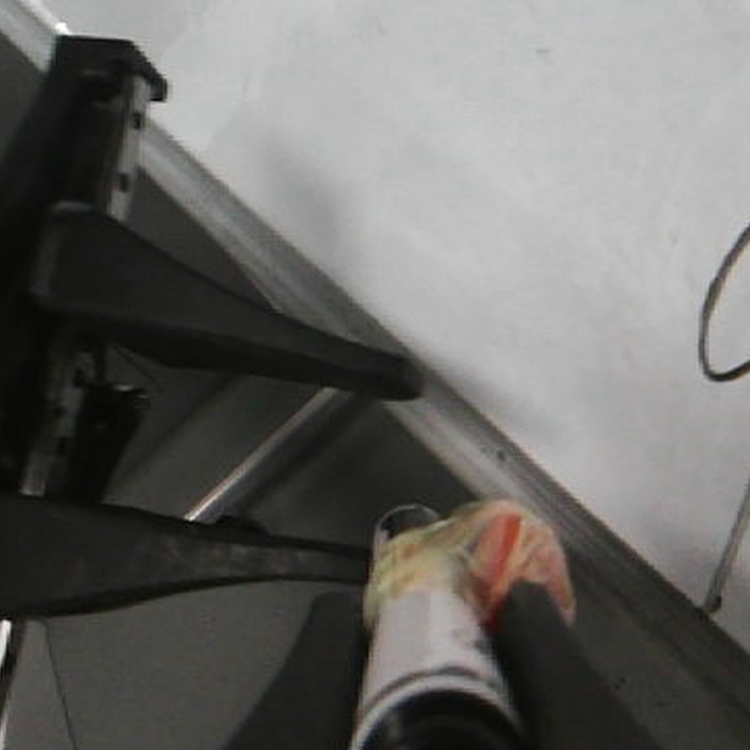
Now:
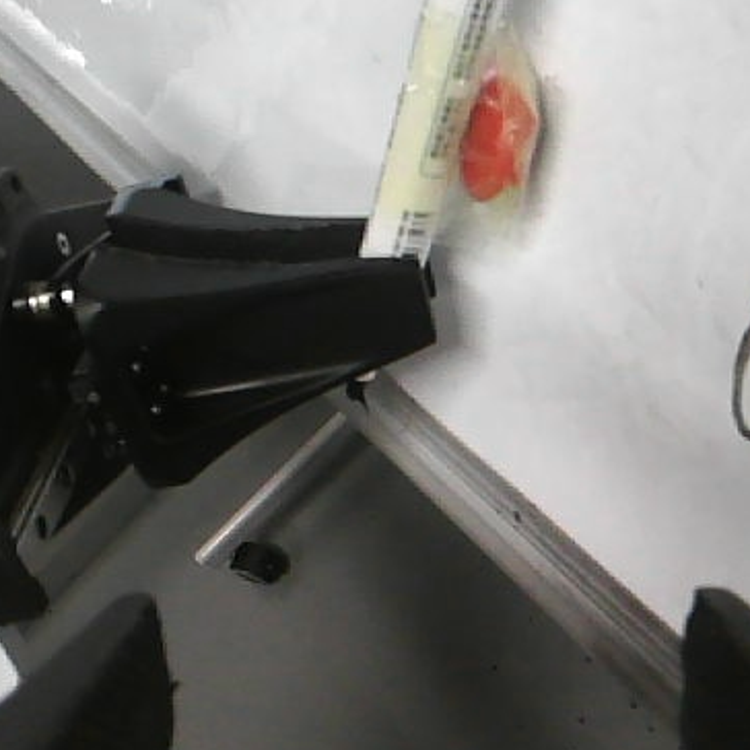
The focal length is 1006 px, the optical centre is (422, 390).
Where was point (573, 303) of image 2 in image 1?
[558, 259]
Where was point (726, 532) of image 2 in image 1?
[691, 465]
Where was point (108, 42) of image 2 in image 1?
[117, 10]
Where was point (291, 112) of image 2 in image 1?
[297, 80]
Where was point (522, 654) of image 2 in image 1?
hidden
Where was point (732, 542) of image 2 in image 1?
[696, 475]
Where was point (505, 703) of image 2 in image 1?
hidden
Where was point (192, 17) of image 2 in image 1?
out of view
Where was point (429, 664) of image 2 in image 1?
hidden
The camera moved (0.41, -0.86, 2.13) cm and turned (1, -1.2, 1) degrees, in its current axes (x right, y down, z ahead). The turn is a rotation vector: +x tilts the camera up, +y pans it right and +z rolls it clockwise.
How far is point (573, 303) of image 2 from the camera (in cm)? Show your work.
Match in image 1: (558, 259)
Lens distortion: small
Without the rotation = (558, 259) rotated by (-1, 1.2, -1) degrees = (577, 274)
Parallax in y = 274 - 303 = -29 px
Pixels from centre = 274 - 390 = -116 px
Depth = (focal length * move down - pixels from centre * move ahead) / parallax = (1006 * (-0.86) - (-116) * 2.13) / (-29) = (-865.16 - (-247.08)) / (-29) = -618.08 / (-29) = 21.3 cm
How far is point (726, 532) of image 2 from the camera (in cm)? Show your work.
Match in image 1: (691, 465)
Lens distortion: small
Without the rotation = (691, 465) rotated by (-1, 1.2, -1) degrees = (716, 478)
Parallax in y = 478 - 532 = -54 px
Pixels from centre = 478 - 390 = 88 px
Depth = (focal length * move down - pixels from centre * move ahead) / parallax = (1006 * (-0.86) - 88 * 2.13) / (-54) = (-865.16 - 187.44) / (-54) = -1052.6 / (-54) = 19.5 cm
